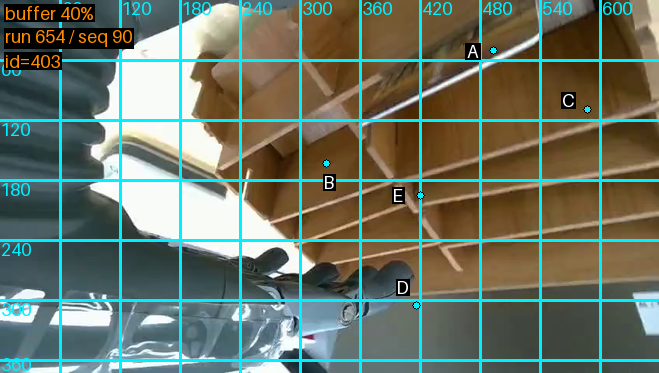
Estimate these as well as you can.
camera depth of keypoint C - 122 mm
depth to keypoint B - 218 mm
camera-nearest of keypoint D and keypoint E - keypoint E
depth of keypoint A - 86 mm
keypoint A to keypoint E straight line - 98 mm
